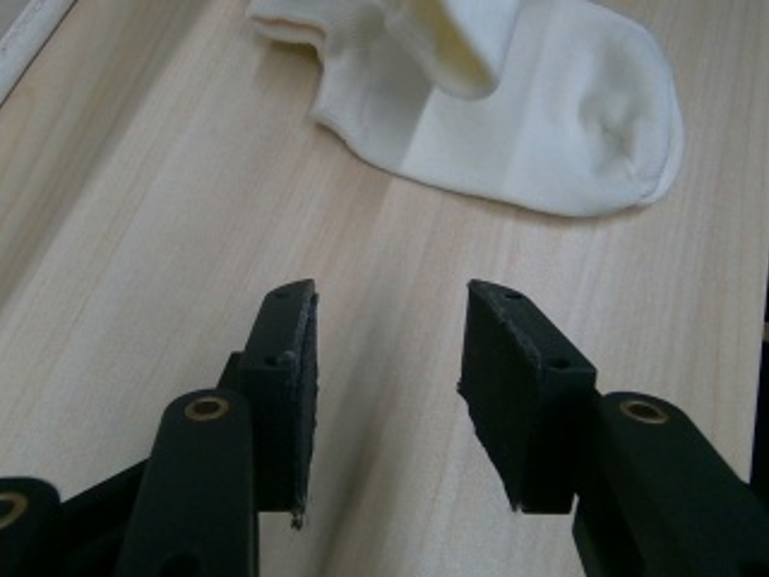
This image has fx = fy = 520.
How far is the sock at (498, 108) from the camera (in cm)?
17.9
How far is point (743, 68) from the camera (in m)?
0.188
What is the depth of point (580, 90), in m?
0.178
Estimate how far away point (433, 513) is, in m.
0.135
